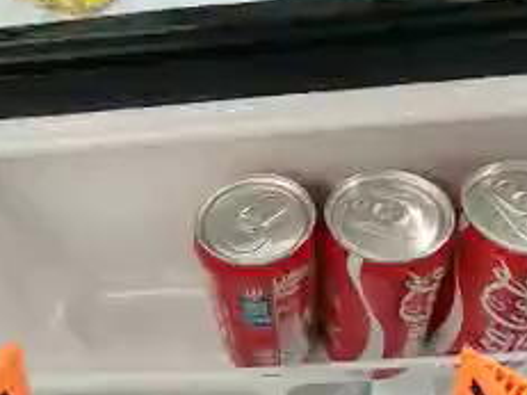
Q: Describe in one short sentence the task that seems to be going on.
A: The gripper seems to be taking drink cans from a white shelf or putting them there.
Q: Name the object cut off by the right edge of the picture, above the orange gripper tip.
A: a red Coca-Cola can
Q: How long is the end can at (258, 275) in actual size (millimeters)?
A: ~98 mm.
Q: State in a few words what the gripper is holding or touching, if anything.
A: nothing that can be seen
